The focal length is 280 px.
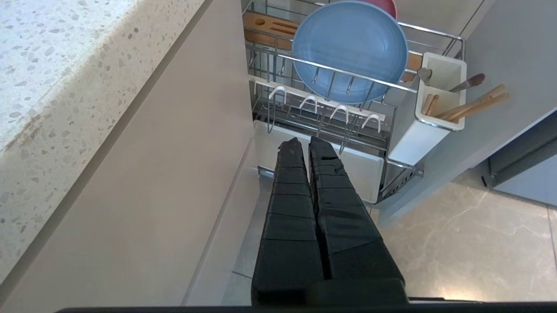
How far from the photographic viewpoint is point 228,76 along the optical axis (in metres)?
0.36

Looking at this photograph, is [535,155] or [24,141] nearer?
[24,141]

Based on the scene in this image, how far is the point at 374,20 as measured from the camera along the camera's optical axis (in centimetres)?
42.9

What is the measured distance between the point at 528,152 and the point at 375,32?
78.2cm

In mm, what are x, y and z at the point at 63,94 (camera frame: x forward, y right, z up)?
(128, -97, 30)

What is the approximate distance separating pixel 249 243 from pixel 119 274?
744mm

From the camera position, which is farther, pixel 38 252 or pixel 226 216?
pixel 226 216

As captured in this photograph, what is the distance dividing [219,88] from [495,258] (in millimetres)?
1060

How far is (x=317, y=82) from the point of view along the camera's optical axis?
1.803ft

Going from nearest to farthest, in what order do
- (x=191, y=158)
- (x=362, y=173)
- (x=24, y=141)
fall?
(x=24, y=141) < (x=191, y=158) < (x=362, y=173)

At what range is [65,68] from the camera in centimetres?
13.0

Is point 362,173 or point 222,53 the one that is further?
point 362,173

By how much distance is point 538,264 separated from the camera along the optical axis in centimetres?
91.0

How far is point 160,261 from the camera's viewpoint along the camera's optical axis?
300 mm

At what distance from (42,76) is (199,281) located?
430 millimetres

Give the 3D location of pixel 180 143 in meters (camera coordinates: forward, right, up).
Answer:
(0.274, -0.093, 0.017)

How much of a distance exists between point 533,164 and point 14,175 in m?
1.15

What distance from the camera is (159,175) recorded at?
9.85 inches

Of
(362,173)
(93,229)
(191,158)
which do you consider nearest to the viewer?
(93,229)

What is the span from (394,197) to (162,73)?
664 mm

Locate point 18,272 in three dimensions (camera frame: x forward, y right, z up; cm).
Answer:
(13.9, -12.7, -5.5)

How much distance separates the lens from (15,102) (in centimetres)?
12.1

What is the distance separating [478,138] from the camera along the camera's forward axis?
42.9 centimetres
